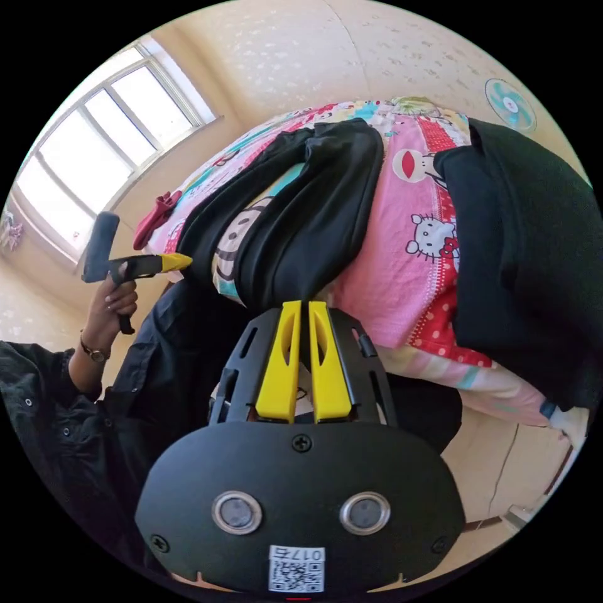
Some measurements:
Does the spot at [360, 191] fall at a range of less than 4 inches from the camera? nope
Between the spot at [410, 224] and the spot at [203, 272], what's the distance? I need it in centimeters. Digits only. 36.9
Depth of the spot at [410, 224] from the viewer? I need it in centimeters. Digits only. 19.0
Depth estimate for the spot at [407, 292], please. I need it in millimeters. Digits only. 167
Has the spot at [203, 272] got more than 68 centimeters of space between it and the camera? nope
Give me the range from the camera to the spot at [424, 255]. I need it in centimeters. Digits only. 16.9
